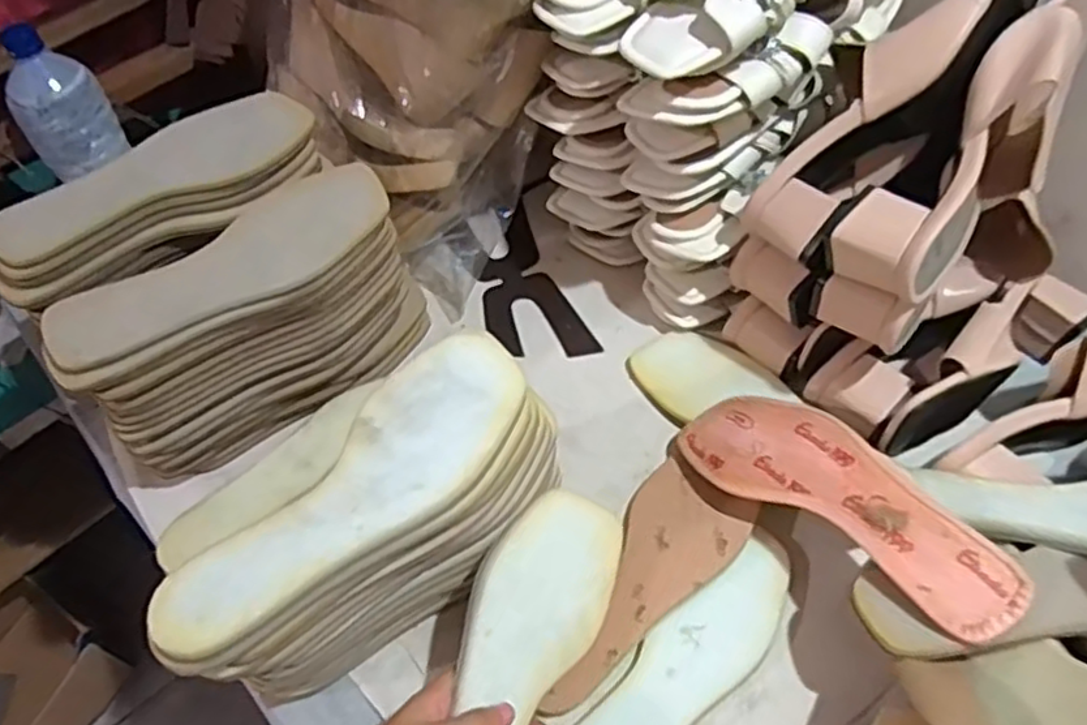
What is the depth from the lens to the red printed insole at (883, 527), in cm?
51.1
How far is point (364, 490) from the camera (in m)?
0.42
